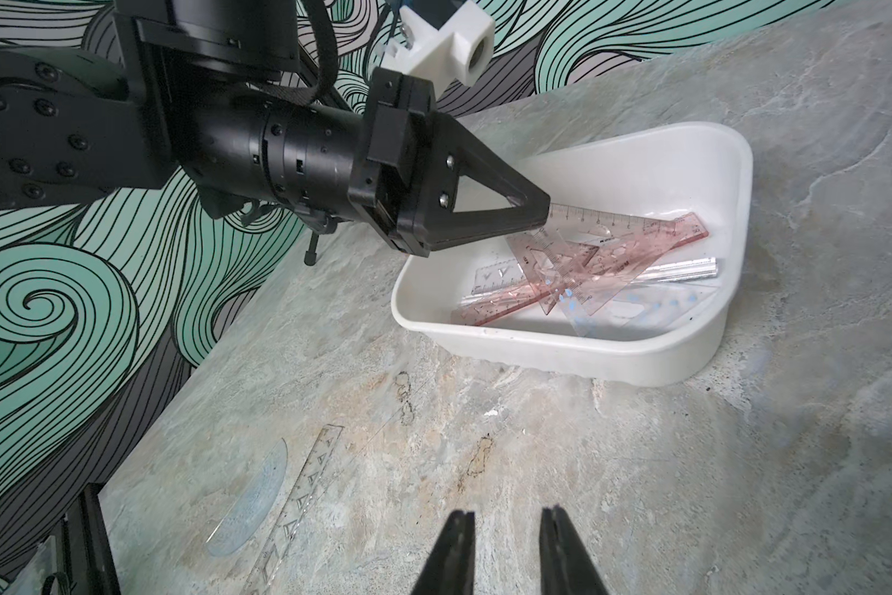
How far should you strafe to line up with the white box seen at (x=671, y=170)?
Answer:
right by 120 millimetres
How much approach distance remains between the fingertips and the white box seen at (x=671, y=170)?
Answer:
217 millimetres
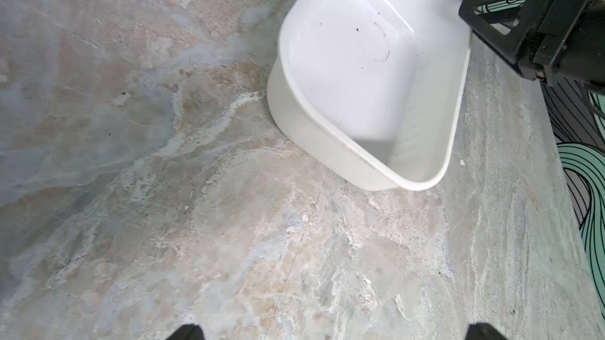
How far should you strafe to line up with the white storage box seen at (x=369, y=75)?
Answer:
right by 38 millimetres
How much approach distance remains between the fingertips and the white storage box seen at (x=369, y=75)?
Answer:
255 millimetres
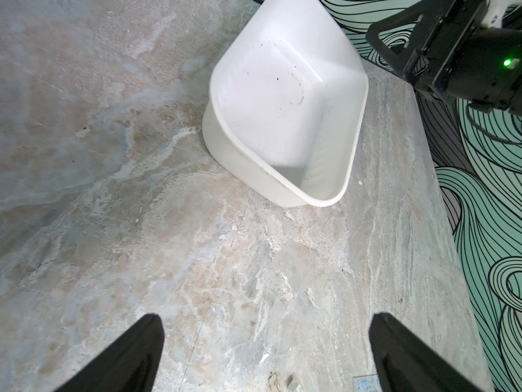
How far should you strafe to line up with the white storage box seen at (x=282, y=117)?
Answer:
right by 22 millimetres
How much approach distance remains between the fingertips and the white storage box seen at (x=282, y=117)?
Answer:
249 millimetres
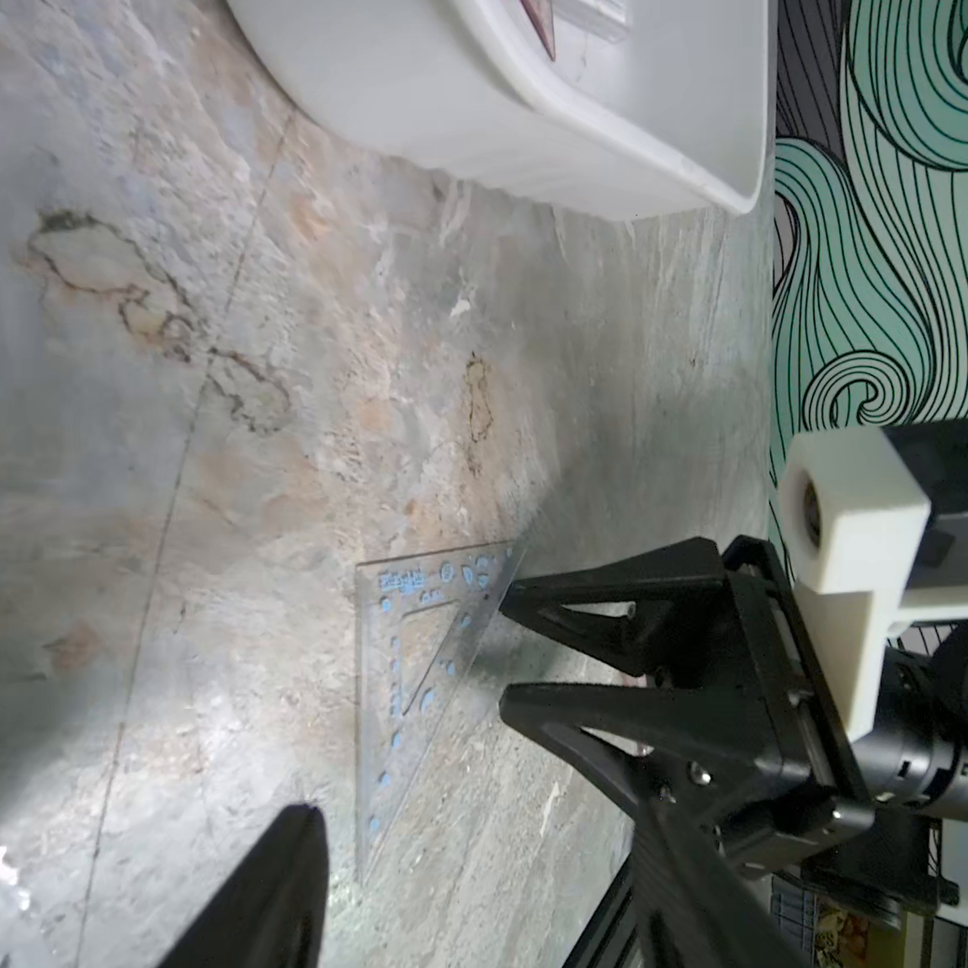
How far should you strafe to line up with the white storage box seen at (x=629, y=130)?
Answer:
right by 35 millimetres
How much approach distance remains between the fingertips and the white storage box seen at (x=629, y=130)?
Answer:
95 millimetres
